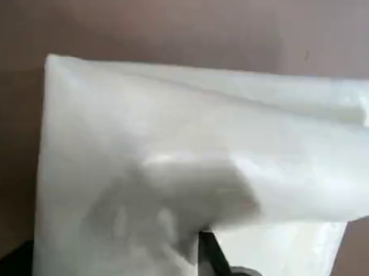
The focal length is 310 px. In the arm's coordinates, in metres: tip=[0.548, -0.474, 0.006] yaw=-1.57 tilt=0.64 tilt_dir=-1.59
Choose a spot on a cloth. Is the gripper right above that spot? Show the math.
Cloth: pixel (201, 151)
Where the gripper would land: (121, 239)
Gap right in the image ~ 0.014 m
Gap up in the image ~ 0.050 m
Image right, in the arm's axes = (cos(yaw), sin(yaw)) = (cos(-1.57), sin(-1.57)) = (0.001, -1.000)
Image up, in the arm's axes = (-sin(yaw), cos(yaw)) = (1.000, 0.001)
Move = gap right * image right + gap up * image up = 0.014 * (0.001, -1.000) + 0.050 * (1.000, 0.001) = (0.050, -0.014) m
Target = tip + move = (0.548, -0.474) + (0.050, -0.014) = (0.598, -0.488) m
Distance to move = sqrt(0.050**2 + (-0.014)**2) = 0.052 m
Lined up (within 0.02 m)? 0.052 >= 0.02, so no
